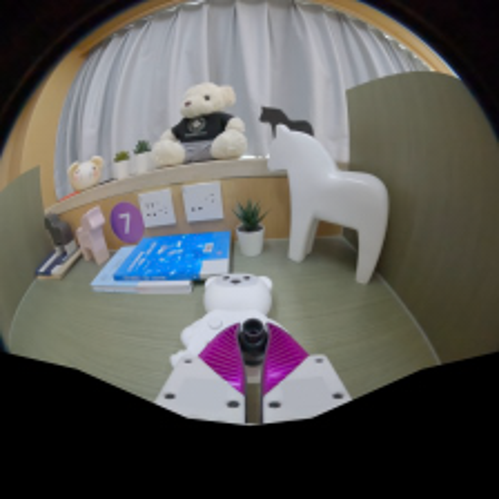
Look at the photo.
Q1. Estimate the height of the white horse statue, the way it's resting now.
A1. 23.5cm

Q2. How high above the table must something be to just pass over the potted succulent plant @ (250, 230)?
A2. 9.7cm

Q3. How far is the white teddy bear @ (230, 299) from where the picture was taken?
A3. 22.3cm

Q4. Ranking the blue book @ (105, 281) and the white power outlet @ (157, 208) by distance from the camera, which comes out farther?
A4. the white power outlet

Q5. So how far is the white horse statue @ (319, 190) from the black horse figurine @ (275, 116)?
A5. 27.0cm

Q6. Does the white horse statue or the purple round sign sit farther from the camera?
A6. the purple round sign

